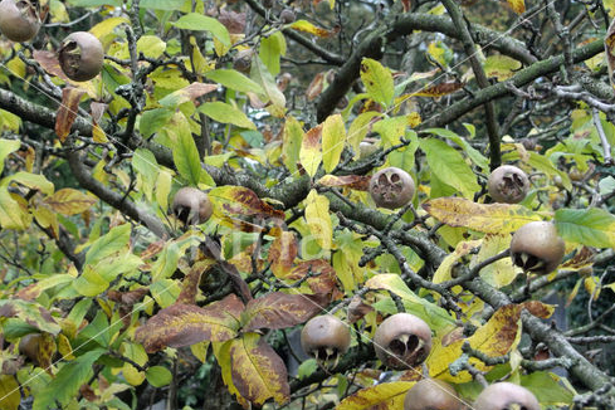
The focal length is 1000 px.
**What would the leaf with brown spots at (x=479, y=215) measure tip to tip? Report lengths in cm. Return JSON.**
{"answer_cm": 8.2}

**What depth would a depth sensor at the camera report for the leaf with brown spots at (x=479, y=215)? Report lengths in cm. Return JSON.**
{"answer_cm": 70.4}

